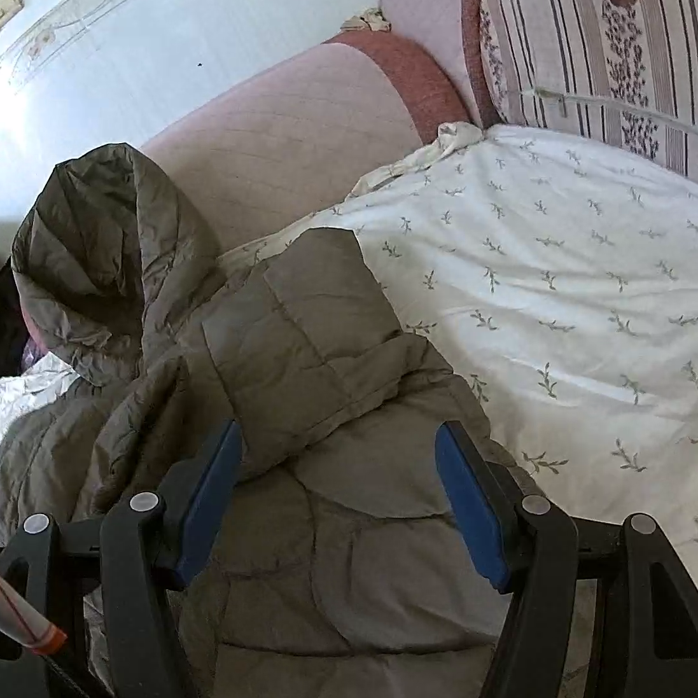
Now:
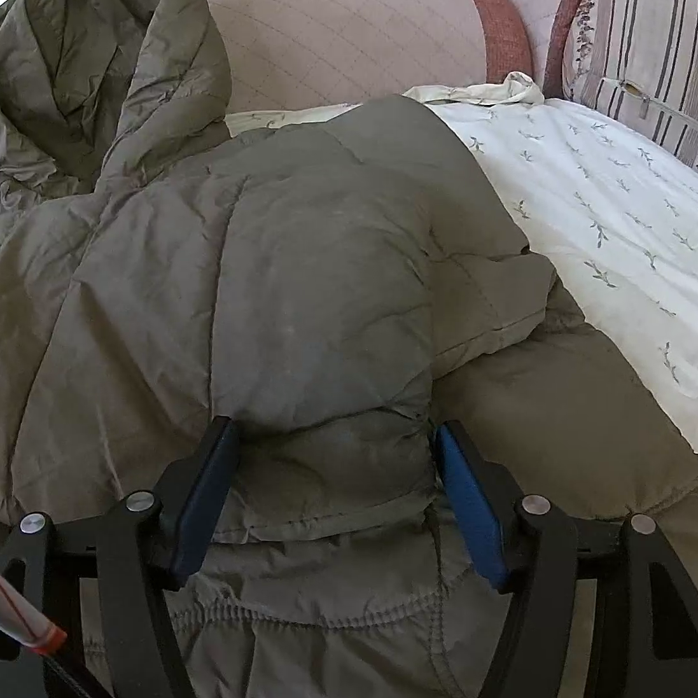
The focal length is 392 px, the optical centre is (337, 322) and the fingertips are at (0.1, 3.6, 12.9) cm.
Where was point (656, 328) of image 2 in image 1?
[537, 352]
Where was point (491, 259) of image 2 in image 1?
[353, 356]
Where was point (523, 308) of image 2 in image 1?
[373, 385]
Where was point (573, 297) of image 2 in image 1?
[443, 355]
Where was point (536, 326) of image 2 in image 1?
[390, 392]
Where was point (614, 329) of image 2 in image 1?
[490, 368]
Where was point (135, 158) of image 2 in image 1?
[161, 319]
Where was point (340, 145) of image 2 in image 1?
[270, 291]
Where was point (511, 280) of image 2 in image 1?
[366, 367]
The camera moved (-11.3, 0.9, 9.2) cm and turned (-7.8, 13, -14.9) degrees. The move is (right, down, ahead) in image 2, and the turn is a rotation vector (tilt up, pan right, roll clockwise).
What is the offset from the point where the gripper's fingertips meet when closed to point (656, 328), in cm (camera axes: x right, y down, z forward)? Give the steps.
In image 1: (537, 352)
Lens distortion: too large to triangulate
Depth by eye ≈ 17.2 cm
Right of the camera ≈ 18.6 cm
Down from the camera ≈ 0.3 cm
Offset = (right, down, depth) − fingertips = (18.6, 0.3, 17.2) − (0.1, 3.6, 12.9) = (18.5, -3.3, 4.3) cm
Would closing now pinch that exact spot? no
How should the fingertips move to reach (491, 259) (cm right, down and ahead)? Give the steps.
In image 1: (353, 356)
Lens distortion: small
With the camera's turn undone = (353, 356) rotated by (7.8, -13, 14.9) degrees = (262, 294)
Disparity in x = 262 − 491 = -229 px
Pixels from centre = 262 − 337 = -75 px
Depth = (focal length × move right − pixels from centre × move ahead) ÷ disparity = (392 × (-11.3) − (-75) × 9.2) ÷ (-229) = (-4429.6 − (-690)) ÷ (-229) = -3739.6 ÷ (-229) = 16.3 cm
Right of the camera ≈ 6.8 cm
Down from the camera ≈ -2.8 cm
Offset = (right, down, depth) − fingertips = (6.8, -2.8, 16.3) − (0.1, 3.6, 12.9) = (6.7, -6.4, 3.4) cm
Would closing now pinch that exact spot? no
